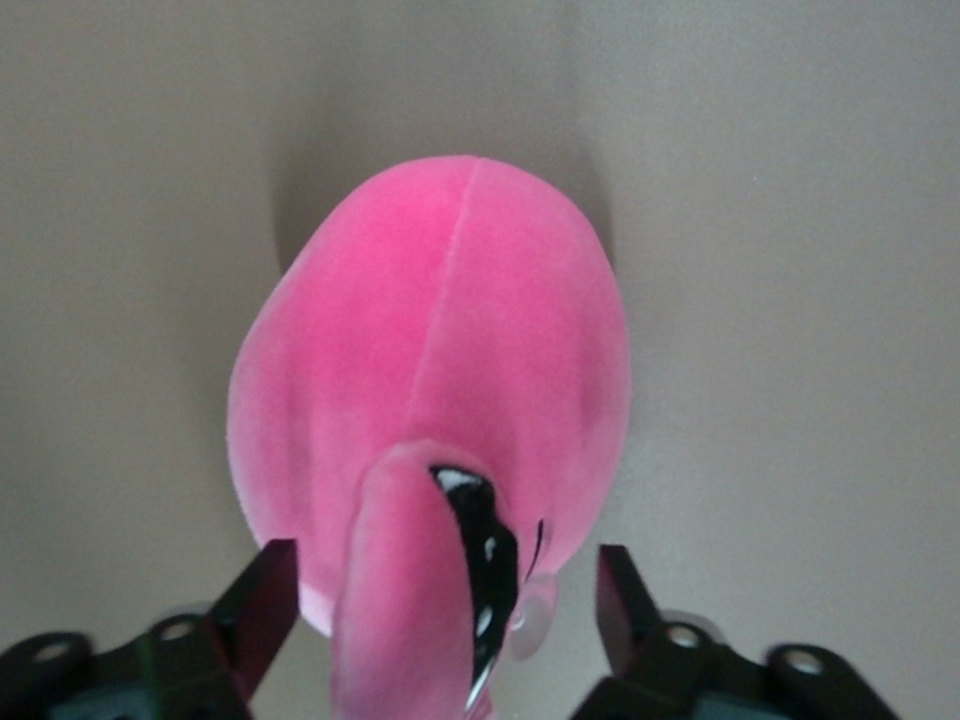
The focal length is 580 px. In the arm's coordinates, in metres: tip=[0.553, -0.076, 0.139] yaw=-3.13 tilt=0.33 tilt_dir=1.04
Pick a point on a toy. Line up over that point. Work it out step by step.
Toy: pixel (450, 345)
Going straight down, the gripper lands at: (505, 407)
Gap right in the picture ≈ 0.003 m
Gap up in the picture ≈ 0.071 m
Picture right, in the arm's axes = (cos(yaw), sin(yaw)) = (cos(-3.13), sin(-3.13)) = (-1.000, -0.012)
Picture up, in the arm's axes = (-sin(yaw), cos(yaw)) = (0.012, -1.000)
Move = gap right * picture right + gap up * picture up = 0.003 * (-1.000, -0.012) + 0.071 * (0.012, -1.000) = (-0.002, -0.071) m
Target = tip + move = (0.553, -0.076) + (-0.002, -0.071) = (0.551, -0.147) m
Distance to move = sqrt((-0.002)^2 + (-0.071)^2) = 0.071 m
Lined up already (within 0.02 m)? 0.071 >= 0.02, so no
